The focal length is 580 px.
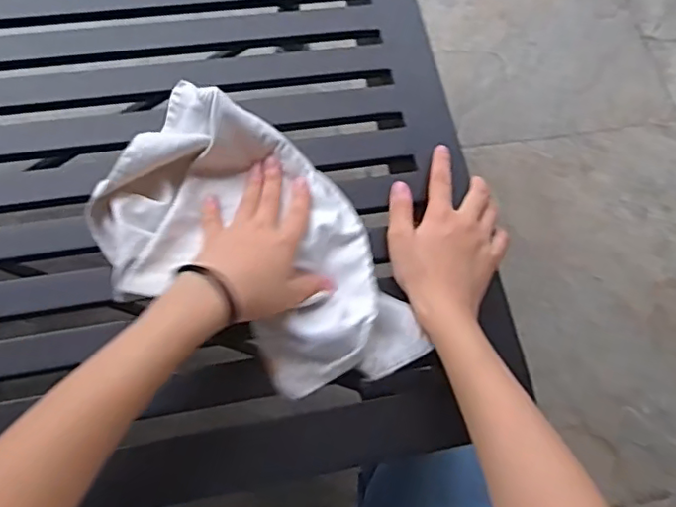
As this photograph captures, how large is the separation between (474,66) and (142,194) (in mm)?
756

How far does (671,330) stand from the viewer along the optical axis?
95.6cm

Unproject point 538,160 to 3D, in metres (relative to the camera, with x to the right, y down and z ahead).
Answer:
(0.333, -0.154, 0.993)

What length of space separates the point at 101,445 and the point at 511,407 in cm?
26.7

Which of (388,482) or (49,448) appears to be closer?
(49,448)

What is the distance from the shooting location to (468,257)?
49.6cm

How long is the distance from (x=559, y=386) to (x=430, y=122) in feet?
1.835

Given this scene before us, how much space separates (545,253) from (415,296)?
0.558 metres

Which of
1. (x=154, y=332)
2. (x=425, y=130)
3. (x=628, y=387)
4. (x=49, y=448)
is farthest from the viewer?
(x=628, y=387)

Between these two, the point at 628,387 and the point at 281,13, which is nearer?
the point at 281,13

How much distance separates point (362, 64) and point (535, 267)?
53.4cm

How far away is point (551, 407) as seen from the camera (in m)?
0.919

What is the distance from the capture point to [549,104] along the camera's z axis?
40.92 inches

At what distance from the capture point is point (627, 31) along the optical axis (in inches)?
43.81

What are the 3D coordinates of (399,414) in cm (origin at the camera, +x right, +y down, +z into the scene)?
(5.0, 13.3, 48.7)

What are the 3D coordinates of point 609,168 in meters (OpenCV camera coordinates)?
(0.464, -0.145, 1.032)

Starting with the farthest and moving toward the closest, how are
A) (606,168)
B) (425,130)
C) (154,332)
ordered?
(606,168)
(425,130)
(154,332)

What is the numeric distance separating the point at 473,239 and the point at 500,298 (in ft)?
0.203

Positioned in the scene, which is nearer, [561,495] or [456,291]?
[561,495]

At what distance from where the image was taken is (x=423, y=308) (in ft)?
1.568

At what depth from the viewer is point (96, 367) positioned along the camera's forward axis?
365 mm

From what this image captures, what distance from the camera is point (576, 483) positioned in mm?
357

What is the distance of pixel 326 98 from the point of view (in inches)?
22.23
